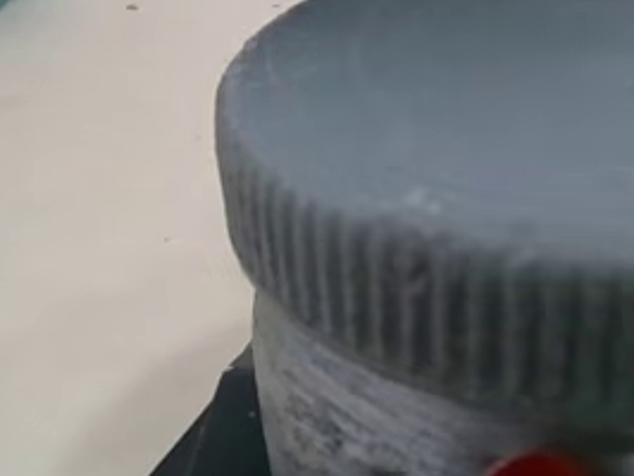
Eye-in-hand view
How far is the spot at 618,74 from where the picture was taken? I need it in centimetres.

About 5.8cm from the camera.

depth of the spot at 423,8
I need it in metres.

Roughly 0.064m from the viewpoint.

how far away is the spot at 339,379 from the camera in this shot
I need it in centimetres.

Depth: 5.6cm.

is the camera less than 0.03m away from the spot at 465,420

No

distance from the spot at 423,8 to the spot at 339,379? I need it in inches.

About 1.0in.

